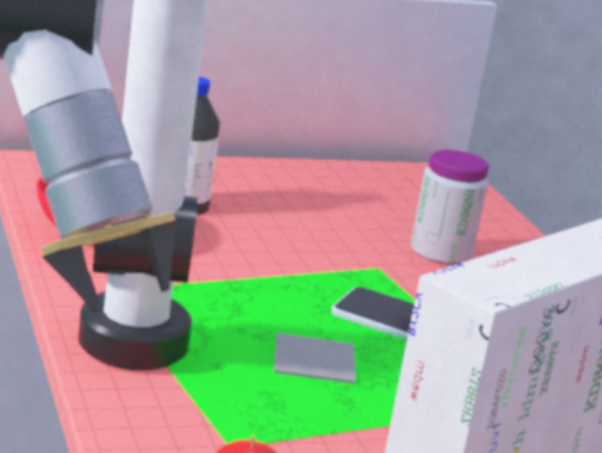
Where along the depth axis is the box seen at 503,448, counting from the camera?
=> about 0.85 m
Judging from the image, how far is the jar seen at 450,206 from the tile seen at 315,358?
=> about 0.31 m
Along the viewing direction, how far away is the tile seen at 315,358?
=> about 1.32 m
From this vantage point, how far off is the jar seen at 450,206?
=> about 1.55 m
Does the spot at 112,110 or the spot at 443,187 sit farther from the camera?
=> the spot at 443,187
